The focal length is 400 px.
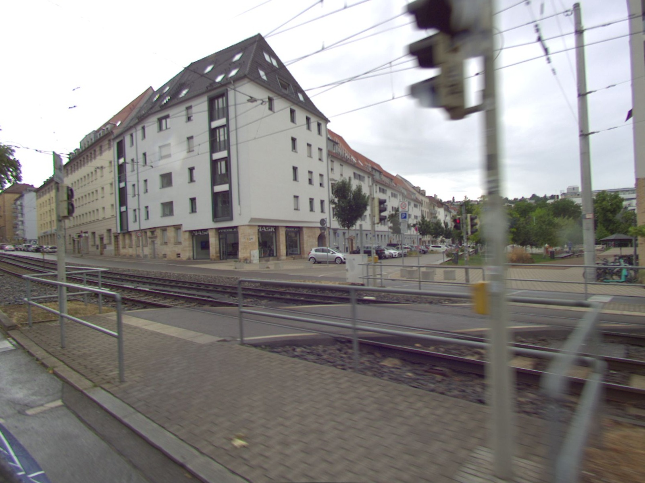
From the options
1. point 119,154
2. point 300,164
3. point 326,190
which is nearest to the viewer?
point 300,164

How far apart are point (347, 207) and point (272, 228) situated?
302 inches

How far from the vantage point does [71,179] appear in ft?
236

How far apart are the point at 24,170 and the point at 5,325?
65351mm

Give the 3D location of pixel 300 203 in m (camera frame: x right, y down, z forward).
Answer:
(-2.39, -3.99, 43.90)

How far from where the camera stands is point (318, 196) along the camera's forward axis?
47562 mm

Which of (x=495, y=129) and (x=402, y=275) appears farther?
(x=402, y=275)

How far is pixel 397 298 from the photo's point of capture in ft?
40.7

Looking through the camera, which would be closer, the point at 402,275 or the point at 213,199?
the point at 402,275

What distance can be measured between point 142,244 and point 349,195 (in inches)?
1051

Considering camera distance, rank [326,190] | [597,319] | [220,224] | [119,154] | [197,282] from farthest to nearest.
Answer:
[119,154] → [326,190] → [220,224] → [197,282] → [597,319]

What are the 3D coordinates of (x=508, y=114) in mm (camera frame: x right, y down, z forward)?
(1102, -732, 2386)

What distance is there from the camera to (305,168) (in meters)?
45.2

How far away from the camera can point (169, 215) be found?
144 feet

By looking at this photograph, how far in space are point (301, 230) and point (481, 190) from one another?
42.1 m

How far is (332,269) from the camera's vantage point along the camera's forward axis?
32.4 m

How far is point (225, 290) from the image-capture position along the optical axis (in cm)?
1582

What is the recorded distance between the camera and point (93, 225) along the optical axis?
205 feet

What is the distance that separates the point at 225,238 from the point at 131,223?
18866 millimetres

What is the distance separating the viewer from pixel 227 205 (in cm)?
4553

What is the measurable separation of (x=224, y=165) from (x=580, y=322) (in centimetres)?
3455

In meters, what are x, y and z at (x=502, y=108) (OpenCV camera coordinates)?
(1.07, -0.77, 2.39)

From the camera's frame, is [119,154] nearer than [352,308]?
No
